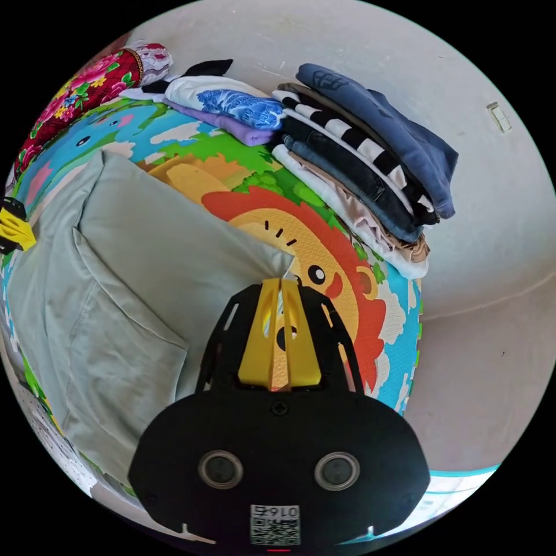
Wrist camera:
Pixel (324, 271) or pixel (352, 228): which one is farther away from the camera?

pixel (352, 228)

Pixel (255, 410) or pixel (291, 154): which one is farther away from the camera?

pixel (291, 154)

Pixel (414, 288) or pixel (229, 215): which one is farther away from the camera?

pixel (414, 288)

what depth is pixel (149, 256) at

roughly 15.0 cm

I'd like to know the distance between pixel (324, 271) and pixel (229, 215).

roughly 17.4 cm

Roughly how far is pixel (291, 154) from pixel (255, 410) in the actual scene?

roughly 41.9 cm

